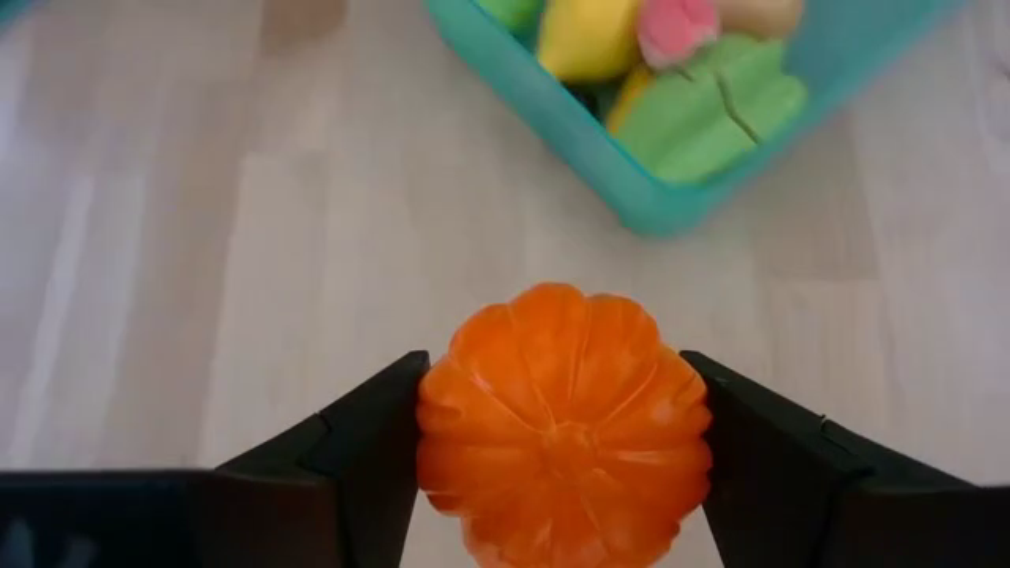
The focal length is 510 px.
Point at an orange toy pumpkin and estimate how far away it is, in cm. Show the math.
Position in the image: (565, 458)
Edges: (420, 425), (707, 425)
Apparent size = 707 − 420 = 287 px
Physical size ≈ 4.5 cm
Depth = focal length × physical size ÷ apparent size = 510 × 4.5 ÷ 287 = 8.0 cm
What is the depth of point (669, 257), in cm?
21.1
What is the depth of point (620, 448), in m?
0.074
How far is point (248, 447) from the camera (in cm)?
21.4
